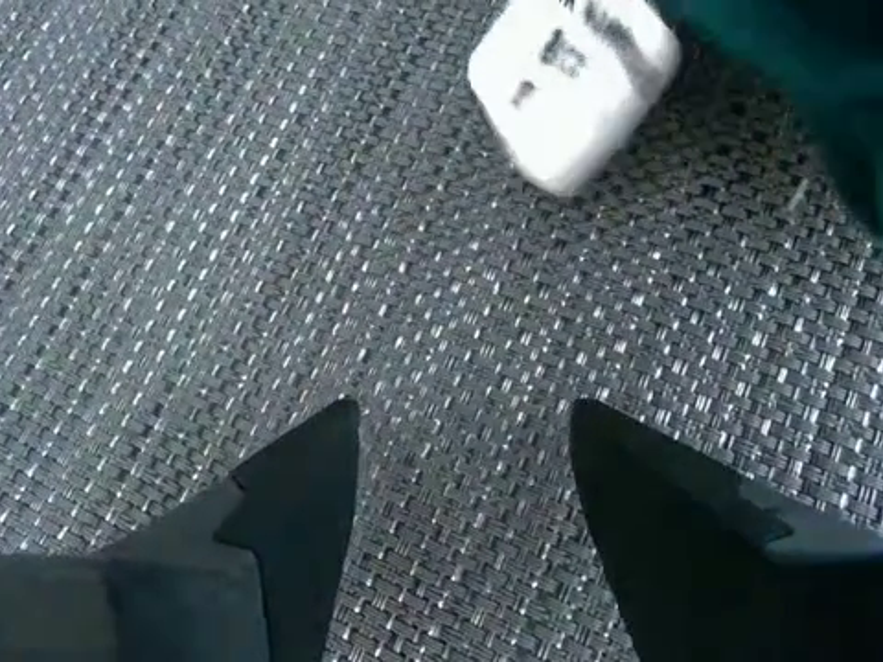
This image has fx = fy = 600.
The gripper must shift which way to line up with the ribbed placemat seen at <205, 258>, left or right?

left

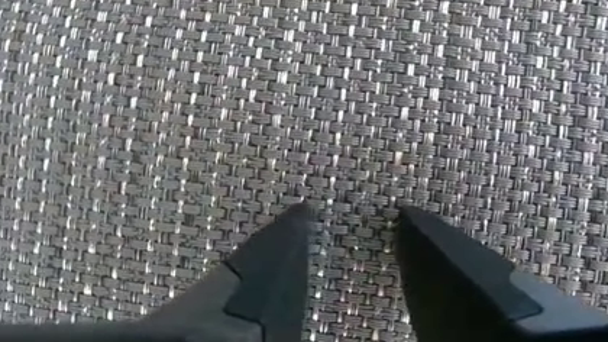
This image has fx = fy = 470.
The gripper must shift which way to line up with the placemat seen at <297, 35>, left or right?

left

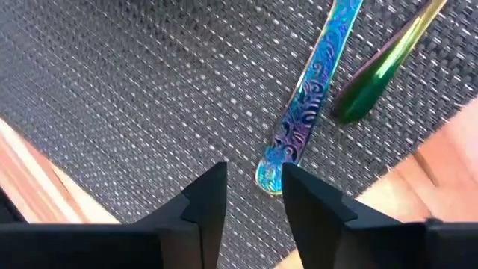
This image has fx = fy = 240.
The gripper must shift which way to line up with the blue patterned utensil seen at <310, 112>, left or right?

right

